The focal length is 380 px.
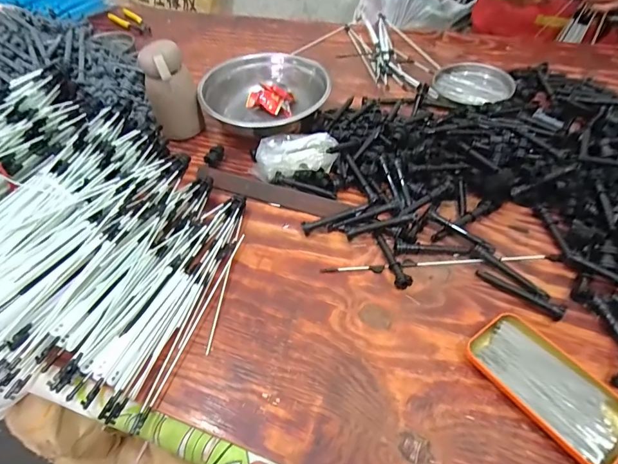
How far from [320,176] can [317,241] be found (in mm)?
114

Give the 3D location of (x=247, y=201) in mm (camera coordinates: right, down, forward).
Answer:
(-93, -45, 554)

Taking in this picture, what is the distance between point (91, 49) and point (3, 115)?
42.7 centimetres

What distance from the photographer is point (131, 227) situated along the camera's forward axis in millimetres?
438

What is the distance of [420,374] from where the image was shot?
0.399 m

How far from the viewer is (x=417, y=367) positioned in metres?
0.403

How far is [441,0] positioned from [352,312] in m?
1.326

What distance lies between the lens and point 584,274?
467 mm

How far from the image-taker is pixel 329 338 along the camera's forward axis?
16.72 inches

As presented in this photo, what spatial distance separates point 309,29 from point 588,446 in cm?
98.8

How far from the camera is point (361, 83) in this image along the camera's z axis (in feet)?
2.592

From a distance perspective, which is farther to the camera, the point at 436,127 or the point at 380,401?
the point at 436,127

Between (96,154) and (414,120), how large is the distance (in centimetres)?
50.0

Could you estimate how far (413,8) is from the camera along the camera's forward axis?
1.337m

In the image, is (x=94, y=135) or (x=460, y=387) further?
(x=94, y=135)

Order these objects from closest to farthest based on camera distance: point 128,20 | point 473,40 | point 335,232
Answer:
1. point 335,232
2. point 473,40
3. point 128,20

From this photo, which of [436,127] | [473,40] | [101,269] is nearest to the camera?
[101,269]

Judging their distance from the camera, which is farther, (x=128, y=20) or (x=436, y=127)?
(x=128, y=20)

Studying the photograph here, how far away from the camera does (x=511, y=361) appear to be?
398 mm

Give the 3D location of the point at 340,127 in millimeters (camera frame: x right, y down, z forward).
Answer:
(50, -172, 641)

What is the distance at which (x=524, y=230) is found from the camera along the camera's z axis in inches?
20.76

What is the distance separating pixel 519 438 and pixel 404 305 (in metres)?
0.166

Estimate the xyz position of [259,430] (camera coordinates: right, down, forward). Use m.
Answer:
(-0.051, 0.201, 0.365)
